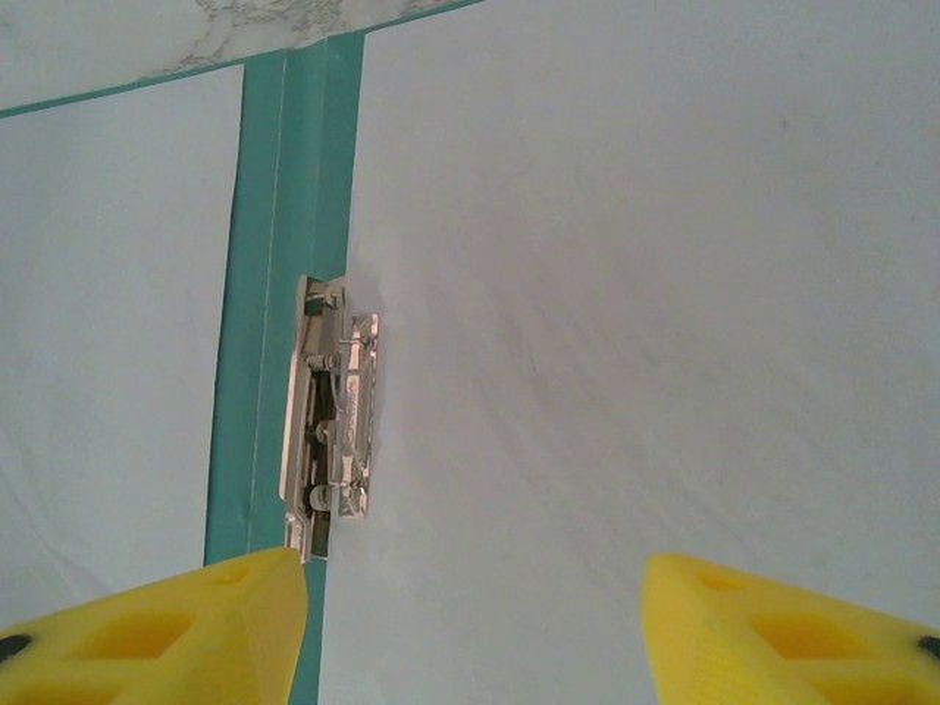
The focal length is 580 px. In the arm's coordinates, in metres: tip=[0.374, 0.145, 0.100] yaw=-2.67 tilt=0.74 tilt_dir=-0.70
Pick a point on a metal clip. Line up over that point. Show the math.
Metal clip: pixel (331, 385)
Where the gripper would land: (568, 543)
Gap right in the picture ≈ -0.081 m
Gap up in the picture ≈ 0.052 m
Picture right, in the arm's axes = (cos(yaw), sin(yaw)) = (cos(-2.67), sin(-2.67)) = (-0.891, -0.454)
Picture up, in the arm's axes = (-sin(yaw), cos(yaw)) = (0.454, -0.891)
Move = gap right * picture right + gap up * picture up = -0.081 * (-0.891, -0.454) + 0.052 * (0.454, -0.891) = (0.096, -0.010) m
Target = tip + move = (0.374, 0.145) + (0.096, -0.010) = (0.470, 0.135) m
Distance to move = sqrt(0.096^2 + (-0.010)^2) = 0.097 m
Lined up before the move (within 0.02 m)? 0.097 >= 0.02, so no
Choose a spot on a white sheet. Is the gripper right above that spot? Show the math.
White sheet: pixel (119, 182)
Where the gripper would land: (568, 543)
Gap right in the picture ≈ -0.200 m
Gap up in the picture ≈ 0.154 m
Picture right, in the arm's axes = (cos(yaw), sin(yaw)) = (cos(-2.67), sin(-2.67)) = (-0.891, -0.454)
Picture up, in the arm's axes = (-sin(yaw), cos(yaw)) = (0.454, -0.891)
Move = gap right * picture right + gap up * picture up = -0.200 * (-0.891, -0.454) + 0.154 * (0.454, -0.891) = (0.248, -0.046) m
Target = tip + move = (0.374, 0.145) + (0.248, -0.046) = (0.622, 0.099) m
Distance to move = sqrt(0.248^2 + (-0.046)^2) = 0.252 m
Lined up (within 0.02 m)? 0.252 >= 0.02, so no
